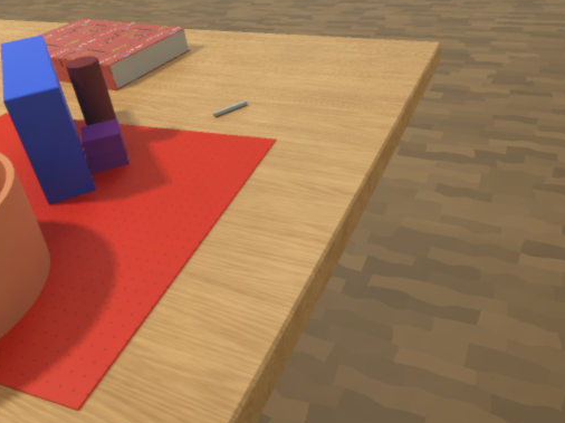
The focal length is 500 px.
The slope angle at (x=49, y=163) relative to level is 90 degrees.
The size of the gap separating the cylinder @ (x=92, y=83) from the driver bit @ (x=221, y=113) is 3 in.
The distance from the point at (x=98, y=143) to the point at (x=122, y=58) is 8 in.
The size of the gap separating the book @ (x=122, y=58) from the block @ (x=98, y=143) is 6 in.
